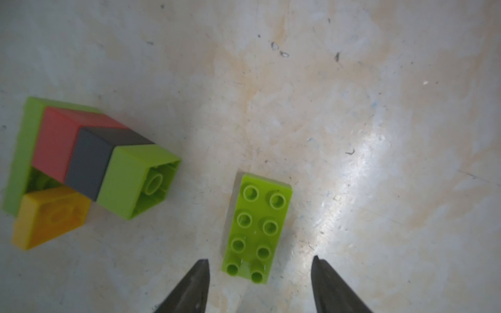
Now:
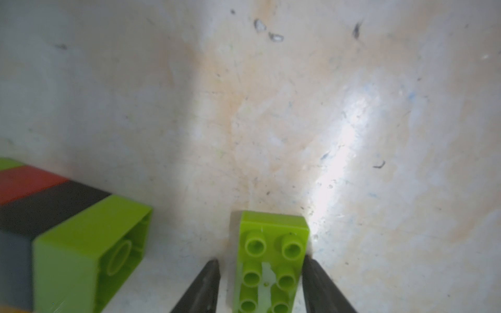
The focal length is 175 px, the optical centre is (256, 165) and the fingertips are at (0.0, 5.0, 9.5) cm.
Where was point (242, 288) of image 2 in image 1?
[235, 228]
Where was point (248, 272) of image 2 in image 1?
[242, 214]
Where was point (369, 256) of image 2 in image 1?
[341, 229]
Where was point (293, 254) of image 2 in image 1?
[278, 205]
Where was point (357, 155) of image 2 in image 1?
[334, 142]
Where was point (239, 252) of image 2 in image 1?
[238, 200]
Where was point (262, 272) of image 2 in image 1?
[253, 216]
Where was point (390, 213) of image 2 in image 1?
[358, 193]
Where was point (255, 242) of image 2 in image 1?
[251, 189]
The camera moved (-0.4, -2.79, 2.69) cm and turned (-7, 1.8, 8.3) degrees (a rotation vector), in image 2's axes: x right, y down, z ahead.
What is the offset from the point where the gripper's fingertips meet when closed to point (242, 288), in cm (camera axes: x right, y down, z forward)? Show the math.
Match in image 1: (235, 228)
Lens distortion: small
Corrected for the turn = (235, 228) rotated by (7, -1.8, -8.3) degrees = (238, 208)
Shift in y = 208 - 288 = -80 px
Pixels from centre = 208 - 165 = 43 px
Depth = (focal length × move down - pixels from centre × move ahead) / shift = (175 × (-2.79) - 43 × 2.69) / (-80) = (-488.25 - 115.67) / (-80) = -603.92 / (-80) = 7.5 cm
Right of the camera ≈ -0.6 cm
Down from the camera ≈ 4.9 cm
From the fingertips = (right, down, depth) - fingertips = (-0.6, 4.9, 7.5) - (0.0, 5.0, 9.5) = (-0.6, -0.1, -2.0) cm
Between the fingers? yes
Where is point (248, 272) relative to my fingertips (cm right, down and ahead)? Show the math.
Match in image 1: (242, 214)
Lens distortion: small
Corrected for the turn = (242, 214) rotated by (7, -1.8, -8.3) degrees = (242, 194)
Shift in y = 194 - 272 = -78 px
Pixels from centre = 194 - 165 = 29 px
Depth = (focal length × move down - pixels from centre × move ahead) / shift = (175 × (-2.79) - 29 × 2.69) / (-78) = (-488.25 - 78.01) / (-78) = -566.26 / (-78) = 7.3 cm
Right of the camera ≈ -0.4 cm
Down from the camera ≈ 4.1 cm
From the fingertips = (right, down, depth) - fingertips = (-0.4, 4.1, 7.3) - (0.0, 5.0, 9.5) = (-0.4, -0.9, -2.2) cm
Between the fingers? no
